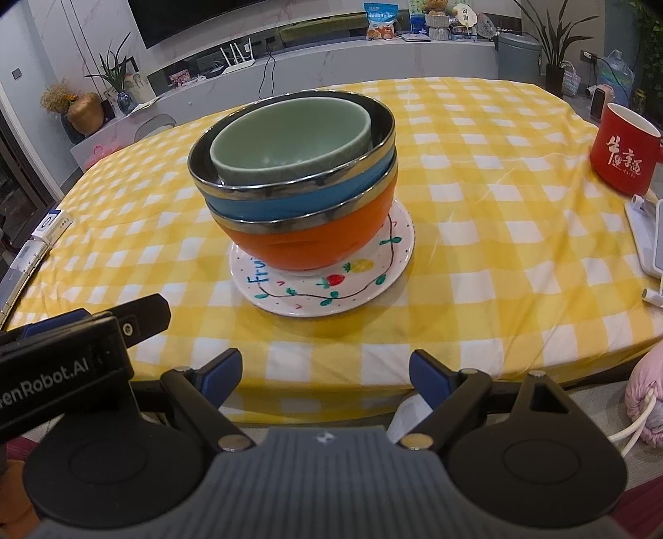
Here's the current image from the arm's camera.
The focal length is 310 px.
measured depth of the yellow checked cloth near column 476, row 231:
8.8 in
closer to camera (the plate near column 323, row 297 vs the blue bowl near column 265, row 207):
the blue bowl
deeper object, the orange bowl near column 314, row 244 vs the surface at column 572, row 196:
the surface at column 572, row 196
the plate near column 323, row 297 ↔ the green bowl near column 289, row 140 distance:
4.2 in
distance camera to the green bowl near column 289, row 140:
7.5 in
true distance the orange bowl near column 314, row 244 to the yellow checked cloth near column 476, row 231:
5.4 in
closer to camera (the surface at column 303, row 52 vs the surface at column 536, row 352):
the surface at column 536, row 352
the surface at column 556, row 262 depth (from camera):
7.4 in
